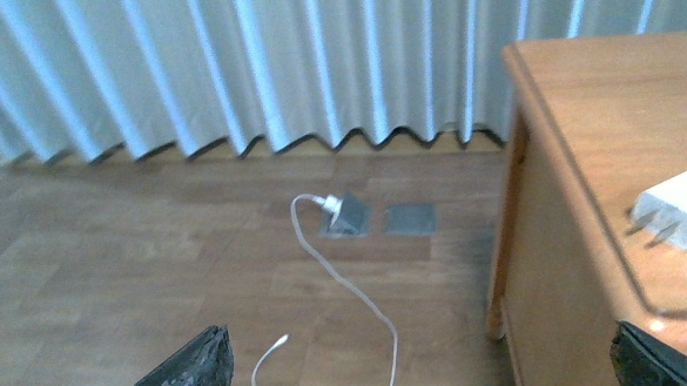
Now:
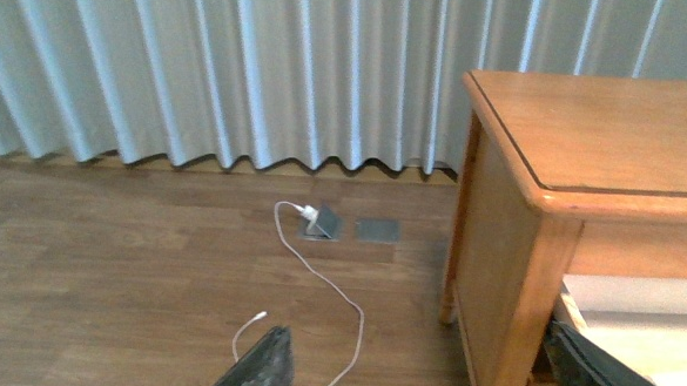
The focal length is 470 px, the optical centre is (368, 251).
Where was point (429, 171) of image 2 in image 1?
[467, 138]
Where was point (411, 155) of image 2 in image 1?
[445, 120]
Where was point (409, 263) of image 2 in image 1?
[448, 259]
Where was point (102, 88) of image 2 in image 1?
[96, 81]
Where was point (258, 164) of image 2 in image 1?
[274, 146]
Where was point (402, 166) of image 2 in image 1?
[435, 133]
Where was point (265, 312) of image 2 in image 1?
[288, 335]
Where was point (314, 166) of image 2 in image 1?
[334, 143]
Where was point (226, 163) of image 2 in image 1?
[239, 147]
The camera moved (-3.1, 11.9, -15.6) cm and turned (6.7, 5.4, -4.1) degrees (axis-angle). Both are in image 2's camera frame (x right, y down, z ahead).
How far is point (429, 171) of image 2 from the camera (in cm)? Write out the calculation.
Match in image 1: (467, 138)
Lens distortion: small
Without the rotation = (467, 138) rotated by (-6.7, -5.4, 4.1) degrees = (426, 202)
Shift in y = 202 − 171 = 31 px
Pixels from centre = 202 − 251 = -49 px
Depth = (focal length × move down − pixels from centre × move ahead) ÷ shift = (470 × 11.9 − (-49) × (-15.6)) ÷ 31 = (5593 − 764.4) ÷ 31 = 4828.6 ÷ 31 = 155.8 cm
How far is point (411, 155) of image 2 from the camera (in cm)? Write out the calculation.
Match in image 1: (445, 120)
Lens distortion: small
Without the rotation = (445, 120) rotated by (-6.7, -5.4, 4.1) degrees = (406, 183)
Shift in y = 183 − 155 = 28 px
Pixels from centre = 183 − 251 = -68 px
Depth = (focal length × move down − pixels from centre × move ahead) ÷ shift = (470 × 11.9 − (-68) × (-15.6)) ÷ 28 = (5593 − 1060.8) ÷ 28 = 4532.2 ÷ 28 = 161.9 cm
